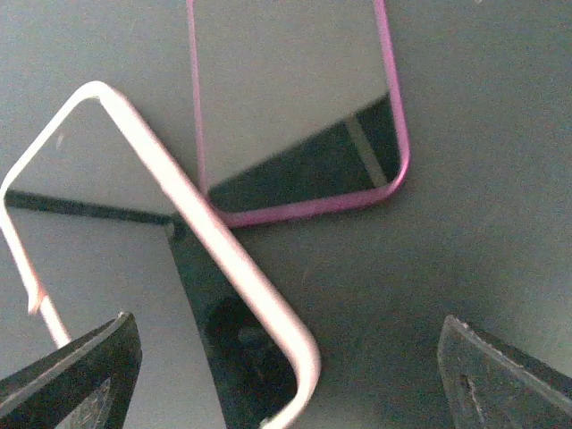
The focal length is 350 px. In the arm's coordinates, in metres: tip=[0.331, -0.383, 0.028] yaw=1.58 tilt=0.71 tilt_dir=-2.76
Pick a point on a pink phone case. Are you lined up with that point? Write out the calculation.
Pink phone case: at (356, 200)
Going straight down, the gripper lands at: (301, 333)
Gap right in the image ~ 0.017 m
Gap up in the image ~ 0.041 m
Image right, in the arm's axes = (cos(yaw), sin(yaw)) = (cos(1.58), sin(1.58)) = (-0.009, 1.000)
Image up, in the arm's axes = (-sin(yaw), cos(yaw)) = (-1.000, -0.009)
Move = gap right * image right + gap up * image up = 0.017 * (-0.009, 1.000) + 0.041 * (-1.000, -0.009) = (-0.041, 0.017) m
Goal = tip + move = (0.331, -0.383) + (-0.041, 0.017) = (0.290, -0.366) m
Length of the move = sqrt((-0.041)**2 + 0.017**2) = 0.044 m
Lined up (within 0.02 m)? 0.044 >= 0.02, so no
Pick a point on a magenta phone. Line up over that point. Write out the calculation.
Magenta phone: at (302, 138)
Going straight down, the gripper lands at: (301, 333)
Gap right in the image ~ 0.002 m
Gap up in the image ~ 0.063 m
Image right, in the arm's axes = (cos(yaw), sin(yaw)) = (cos(1.58), sin(1.58)) = (-0.009, 1.000)
Image up, in the arm's axes = (-sin(yaw), cos(yaw)) = (-1.000, -0.009)
Move = gap right * image right + gap up * image up = 0.002 * (-0.009, 1.000) + 0.063 * (-1.000, -0.009) = (-0.063, 0.001) m
Goal = tip + move = (0.331, -0.383) + (-0.063, 0.001) = (0.268, -0.382) m
Length of the move = sqrt((-0.063)**2 + 0.001**2) = 0.063 m
Already lined up (within 0.02 m)? 0.063 >= 0.02, so no
